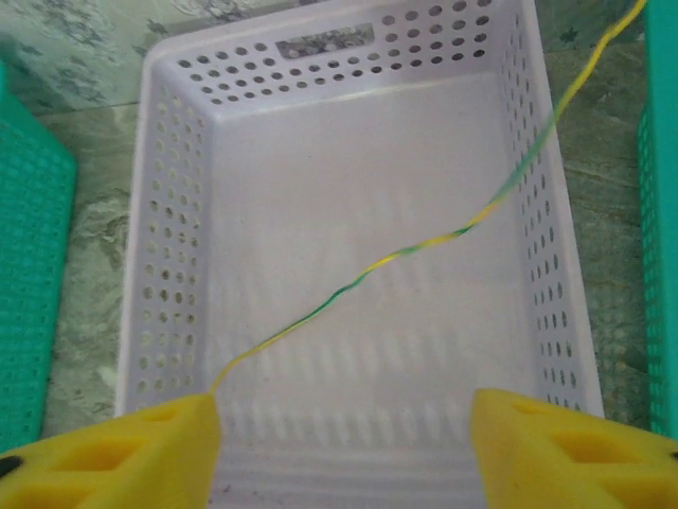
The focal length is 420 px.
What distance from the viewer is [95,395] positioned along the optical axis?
33.6 centimetres

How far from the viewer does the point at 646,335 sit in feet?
0.819

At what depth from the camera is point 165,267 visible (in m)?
0.283

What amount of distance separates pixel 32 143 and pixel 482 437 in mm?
381

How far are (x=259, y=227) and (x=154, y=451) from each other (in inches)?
10.65

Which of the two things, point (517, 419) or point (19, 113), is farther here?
point (19, 113)

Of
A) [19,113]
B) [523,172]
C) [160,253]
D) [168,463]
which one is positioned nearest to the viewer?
[168,463]

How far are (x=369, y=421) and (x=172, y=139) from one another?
0.805 feet

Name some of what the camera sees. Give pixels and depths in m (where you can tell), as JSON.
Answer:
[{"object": "yellow-and-green striped cable", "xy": [426, 245]}, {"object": "lilac basket", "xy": [180, 243], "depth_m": 0.301}]

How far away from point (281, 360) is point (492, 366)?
0.479 feet

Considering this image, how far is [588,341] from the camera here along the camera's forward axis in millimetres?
189

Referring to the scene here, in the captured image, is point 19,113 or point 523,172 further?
point 19,113

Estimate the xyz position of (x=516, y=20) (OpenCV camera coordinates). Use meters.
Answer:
(0.106, -0.141, 0.246)

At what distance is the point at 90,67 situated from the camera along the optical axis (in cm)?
34.3

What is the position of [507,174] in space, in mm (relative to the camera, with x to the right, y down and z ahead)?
(117, -56, 289)

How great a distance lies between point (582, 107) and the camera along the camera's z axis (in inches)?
11.35

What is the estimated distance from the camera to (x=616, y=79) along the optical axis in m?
0.288

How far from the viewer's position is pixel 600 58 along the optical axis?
0.964 feet
